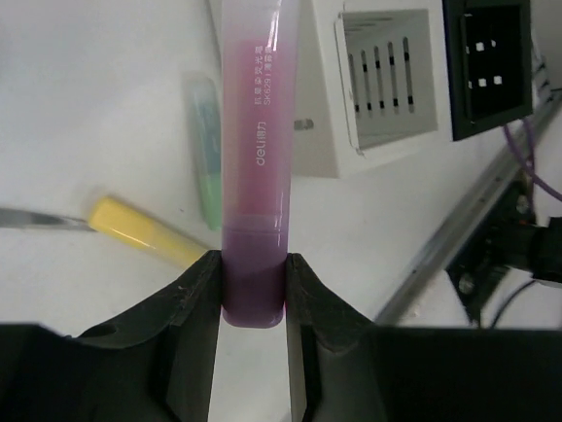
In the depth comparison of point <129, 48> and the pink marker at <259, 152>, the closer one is the pink marker at <259, 152>.
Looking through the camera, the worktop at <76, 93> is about 248 mm away.
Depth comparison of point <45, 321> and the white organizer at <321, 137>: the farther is point <45, 321>.
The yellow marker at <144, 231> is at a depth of 268 mm.
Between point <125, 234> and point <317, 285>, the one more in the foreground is point <317, 285>.
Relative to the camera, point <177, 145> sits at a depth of 290 mm.
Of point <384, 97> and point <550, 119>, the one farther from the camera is point <550, 119>.
